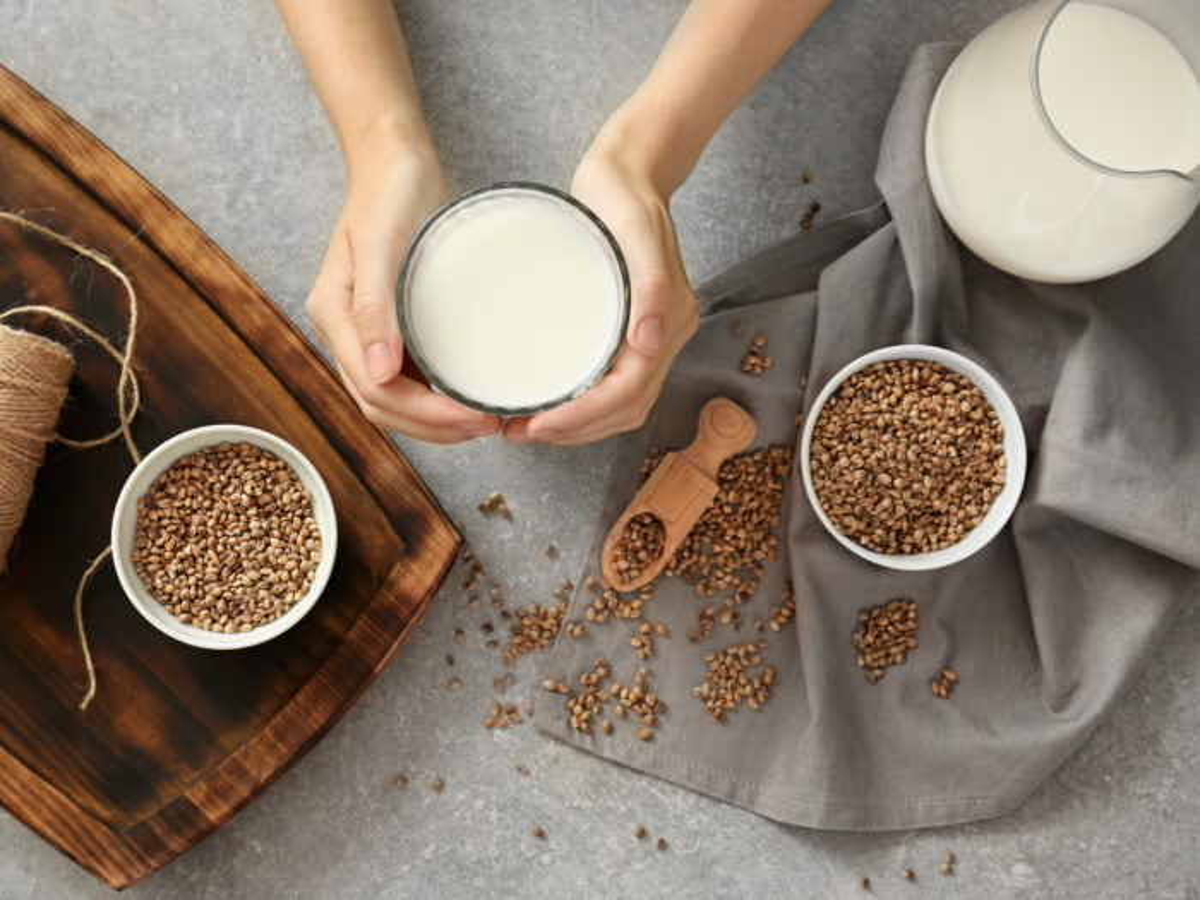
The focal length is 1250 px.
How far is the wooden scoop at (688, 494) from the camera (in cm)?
57.9
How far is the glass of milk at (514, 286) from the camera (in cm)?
41.3
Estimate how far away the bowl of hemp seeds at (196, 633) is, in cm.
54.5
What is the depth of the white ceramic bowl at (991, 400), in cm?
56.5
